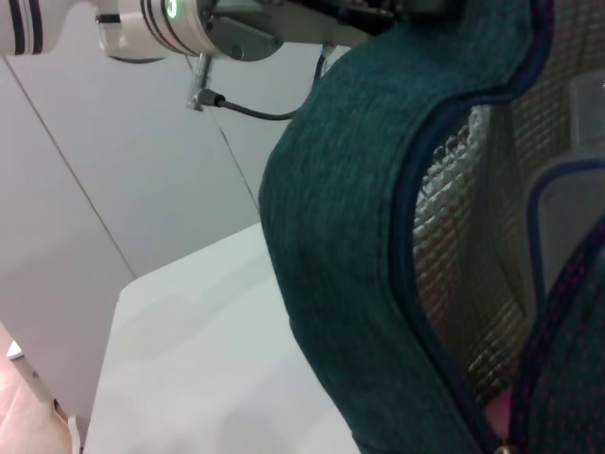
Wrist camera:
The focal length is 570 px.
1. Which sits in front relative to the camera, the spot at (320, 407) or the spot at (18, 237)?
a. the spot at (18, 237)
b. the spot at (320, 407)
b. the spot at (320, 407)
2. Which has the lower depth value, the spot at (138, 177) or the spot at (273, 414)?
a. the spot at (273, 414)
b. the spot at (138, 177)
a. the spot at (273, 414)
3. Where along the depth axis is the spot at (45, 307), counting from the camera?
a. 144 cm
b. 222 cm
a. 144 cm
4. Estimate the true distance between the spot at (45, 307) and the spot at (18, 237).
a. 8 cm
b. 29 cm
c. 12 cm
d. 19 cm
d. 19 cm
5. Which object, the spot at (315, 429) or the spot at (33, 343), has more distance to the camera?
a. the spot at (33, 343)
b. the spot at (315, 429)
a. the spot at (33, 343)
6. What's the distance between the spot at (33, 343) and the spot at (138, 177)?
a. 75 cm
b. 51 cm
b. 51 cm
